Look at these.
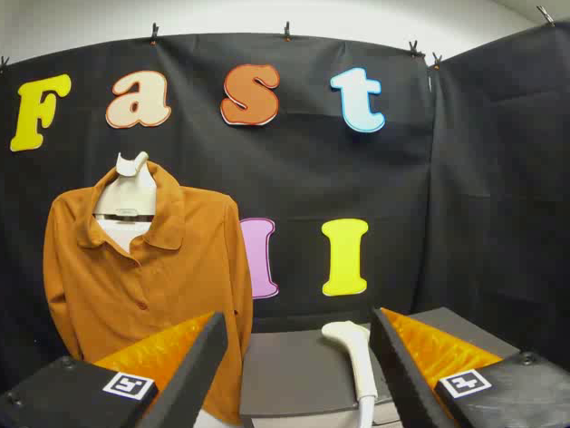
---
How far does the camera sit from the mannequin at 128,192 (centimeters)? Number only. 51.6
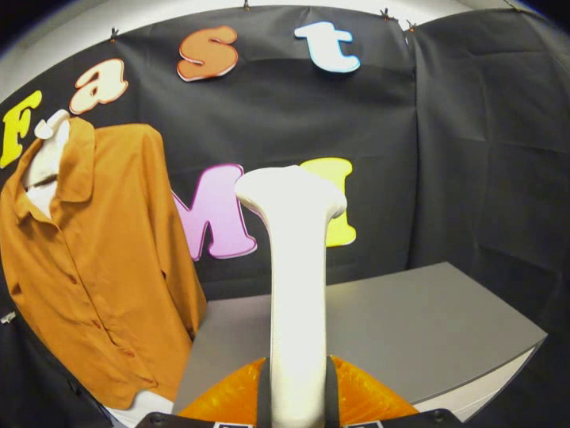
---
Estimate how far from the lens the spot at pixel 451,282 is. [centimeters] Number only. 41.1
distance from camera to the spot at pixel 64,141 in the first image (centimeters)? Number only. 79.8
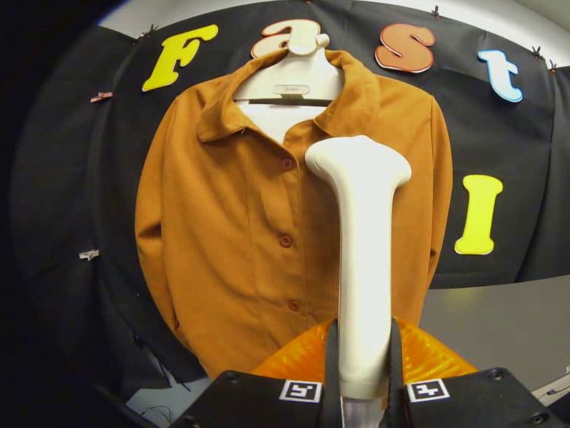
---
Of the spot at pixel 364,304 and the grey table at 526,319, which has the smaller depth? spot at pixel 364,304
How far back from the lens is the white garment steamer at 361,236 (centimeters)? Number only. 12.6
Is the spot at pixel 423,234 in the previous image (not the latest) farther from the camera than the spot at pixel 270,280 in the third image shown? yep
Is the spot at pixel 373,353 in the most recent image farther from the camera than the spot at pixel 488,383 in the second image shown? nope
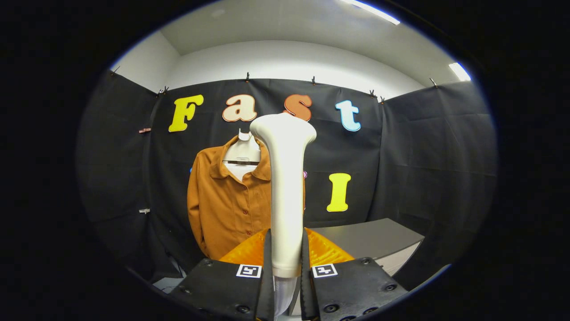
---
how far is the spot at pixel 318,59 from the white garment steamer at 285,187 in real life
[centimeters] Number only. 149.3
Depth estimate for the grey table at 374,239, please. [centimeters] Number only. 45.3
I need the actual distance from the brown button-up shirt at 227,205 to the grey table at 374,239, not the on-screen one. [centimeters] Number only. 60.0
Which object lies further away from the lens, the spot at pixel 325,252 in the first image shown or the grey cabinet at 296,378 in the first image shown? spot at pixel 325,252 in the first image shown
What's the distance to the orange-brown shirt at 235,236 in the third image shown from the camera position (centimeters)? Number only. 30.2
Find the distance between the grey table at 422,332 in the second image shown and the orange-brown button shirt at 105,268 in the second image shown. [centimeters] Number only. 48.4
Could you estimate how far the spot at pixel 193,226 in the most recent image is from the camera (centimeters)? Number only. 43.1
